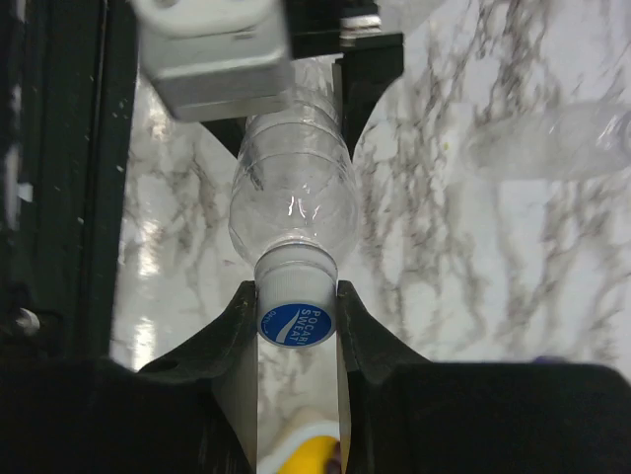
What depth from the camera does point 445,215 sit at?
44.6 cm

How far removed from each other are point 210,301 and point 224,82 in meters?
0.338

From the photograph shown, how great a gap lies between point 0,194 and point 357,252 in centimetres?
35.8

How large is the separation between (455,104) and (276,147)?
1.096 ft

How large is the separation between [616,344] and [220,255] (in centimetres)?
52.7

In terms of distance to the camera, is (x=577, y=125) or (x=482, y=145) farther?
(x=482, y=145)

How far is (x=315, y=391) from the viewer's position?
44.7 cm

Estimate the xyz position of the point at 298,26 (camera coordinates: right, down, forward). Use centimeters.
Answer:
(-0.5, -5.8, 10.4)

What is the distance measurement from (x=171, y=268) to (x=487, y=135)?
0.378 metres

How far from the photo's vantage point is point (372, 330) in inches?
3.71

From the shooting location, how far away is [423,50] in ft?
1.369

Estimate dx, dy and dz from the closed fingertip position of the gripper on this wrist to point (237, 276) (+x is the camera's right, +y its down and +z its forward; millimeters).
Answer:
(-81, 20, 266)

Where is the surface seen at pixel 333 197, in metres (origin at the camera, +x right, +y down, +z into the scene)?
(0.006, -0.017, 0.160)

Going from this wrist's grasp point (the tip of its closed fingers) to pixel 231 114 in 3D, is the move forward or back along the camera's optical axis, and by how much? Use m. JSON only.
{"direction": "back", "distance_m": 0.027}

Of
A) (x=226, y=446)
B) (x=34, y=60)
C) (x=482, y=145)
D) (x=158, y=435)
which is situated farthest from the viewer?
(x=482, y=145)

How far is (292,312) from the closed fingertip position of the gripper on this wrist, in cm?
2.0

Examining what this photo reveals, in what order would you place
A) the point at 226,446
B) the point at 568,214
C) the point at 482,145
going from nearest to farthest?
the point at 226,446
the point at 482,145
the point at 568,214

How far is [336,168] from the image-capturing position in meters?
0.167

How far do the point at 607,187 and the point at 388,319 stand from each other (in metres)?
0.322

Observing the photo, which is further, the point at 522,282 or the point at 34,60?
the point at 522,282

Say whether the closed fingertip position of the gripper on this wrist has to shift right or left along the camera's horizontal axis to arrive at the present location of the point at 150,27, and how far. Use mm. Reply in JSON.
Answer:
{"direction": "left", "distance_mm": 37}

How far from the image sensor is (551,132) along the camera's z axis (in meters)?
0.296

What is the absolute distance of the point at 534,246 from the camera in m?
0.471

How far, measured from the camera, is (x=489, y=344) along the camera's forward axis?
47.8cm

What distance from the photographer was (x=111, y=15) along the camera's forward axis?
367mm

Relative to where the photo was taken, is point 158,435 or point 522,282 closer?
point 158,435

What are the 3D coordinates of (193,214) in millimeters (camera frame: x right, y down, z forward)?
(-128, -25, 399)
